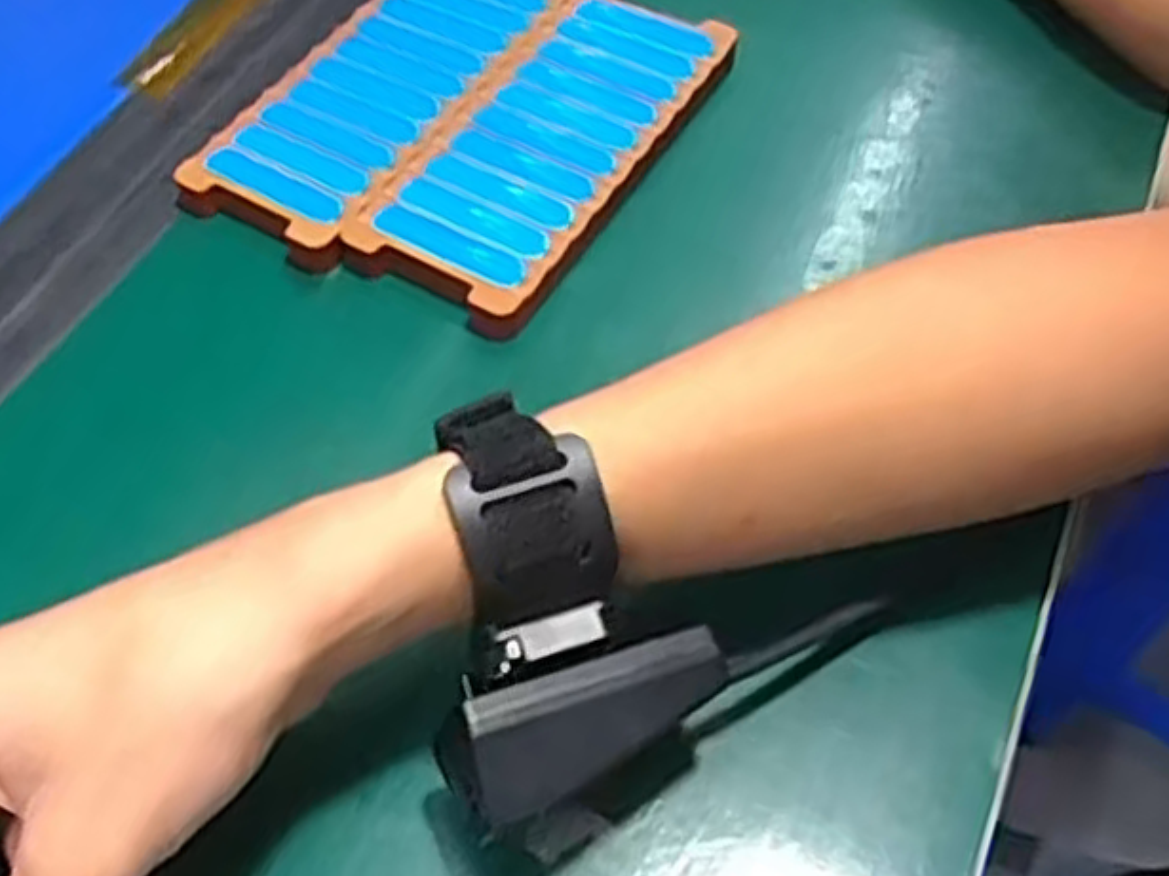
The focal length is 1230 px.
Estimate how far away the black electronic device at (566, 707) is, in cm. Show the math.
Endpoints: (456, 796), (702, 625)
Physical size: about 7.0 cm
Size in pixels = sqrt((702 - 456)^2 + (796 - 625)^2) = 300 px
Distance from the camera = focal length * physical size / size in pixels = 1230 * 7.0 / 300 = 28.7 cm
